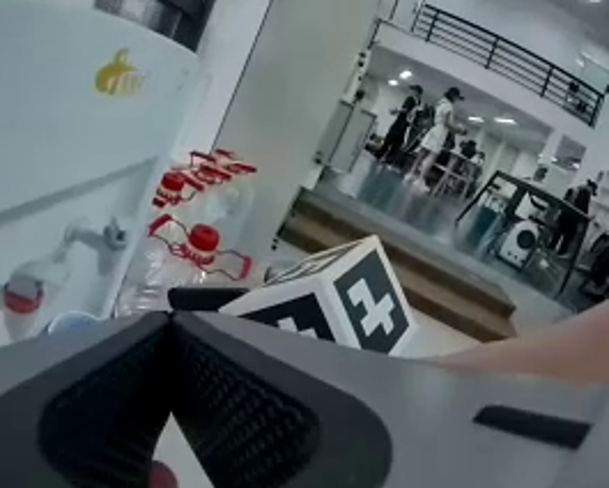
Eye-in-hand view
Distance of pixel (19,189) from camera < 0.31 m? yes
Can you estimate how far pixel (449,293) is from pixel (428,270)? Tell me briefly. Best guess: 0.21 m.
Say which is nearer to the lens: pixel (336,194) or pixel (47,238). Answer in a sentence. Pixel (47,238) is the nearer one.
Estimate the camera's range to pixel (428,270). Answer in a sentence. Pixel (428,270) sits about 2.55 m away.
